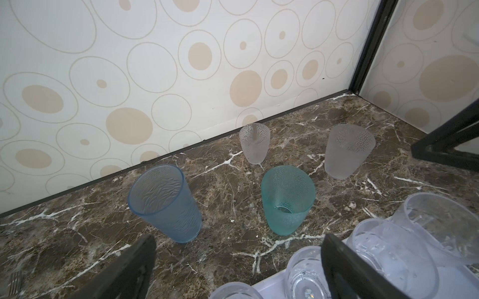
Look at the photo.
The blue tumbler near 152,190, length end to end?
0.14 m.
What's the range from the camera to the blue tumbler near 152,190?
0.28 m.
